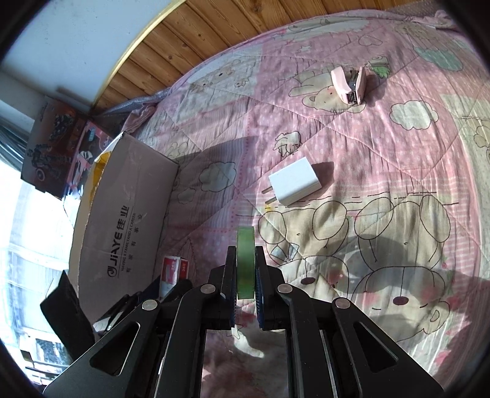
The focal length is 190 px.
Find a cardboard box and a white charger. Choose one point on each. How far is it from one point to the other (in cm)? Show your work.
Cardboard box: at (122, 214), depth ≈ 22.6 cm
White charger: at (294, 185), depth ≈ 16.5 cm
Difference in the image plane ≈ 21.7 cm
Depth difference = 22.6 − 16.5 = 6.1 cm
Total distance = √(difference in the image plane² + depth difference²) = √(21.7² + 6.1²) = 22.5 cm
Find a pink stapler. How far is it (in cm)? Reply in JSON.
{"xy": [349, 81], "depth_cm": 16.0}
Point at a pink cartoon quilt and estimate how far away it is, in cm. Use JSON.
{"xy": [367, 230], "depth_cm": 13.1}
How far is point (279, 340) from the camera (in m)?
0.137
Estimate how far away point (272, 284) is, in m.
0.085
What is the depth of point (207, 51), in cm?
39.6
